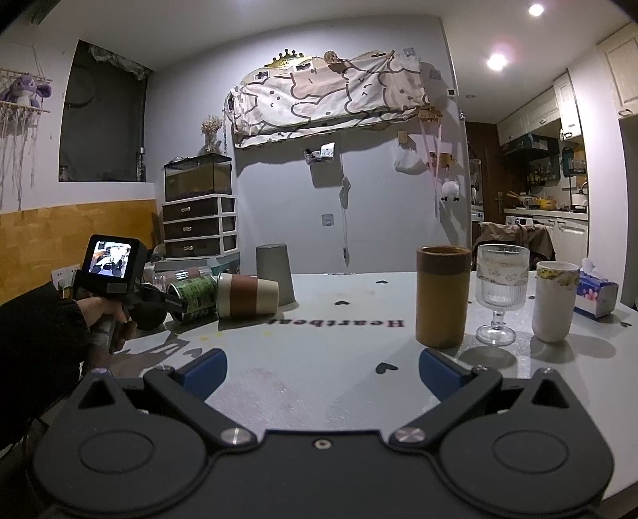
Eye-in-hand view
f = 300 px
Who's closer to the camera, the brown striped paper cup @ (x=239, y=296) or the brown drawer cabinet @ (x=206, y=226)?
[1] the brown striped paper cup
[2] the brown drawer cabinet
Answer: [1]
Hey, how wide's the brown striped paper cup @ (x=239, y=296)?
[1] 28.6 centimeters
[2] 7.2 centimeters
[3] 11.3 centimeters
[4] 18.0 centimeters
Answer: [2]
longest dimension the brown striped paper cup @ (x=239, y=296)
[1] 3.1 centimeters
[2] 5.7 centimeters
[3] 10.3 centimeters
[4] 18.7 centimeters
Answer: [3]
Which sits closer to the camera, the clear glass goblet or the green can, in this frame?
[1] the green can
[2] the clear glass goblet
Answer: [2]
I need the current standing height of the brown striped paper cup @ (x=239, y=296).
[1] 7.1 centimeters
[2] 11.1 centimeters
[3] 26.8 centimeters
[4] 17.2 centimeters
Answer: [1]
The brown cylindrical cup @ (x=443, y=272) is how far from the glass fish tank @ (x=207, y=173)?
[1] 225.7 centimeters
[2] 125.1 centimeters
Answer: [2]
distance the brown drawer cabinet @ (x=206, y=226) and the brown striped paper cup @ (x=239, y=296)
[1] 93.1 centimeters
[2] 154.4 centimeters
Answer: [1]
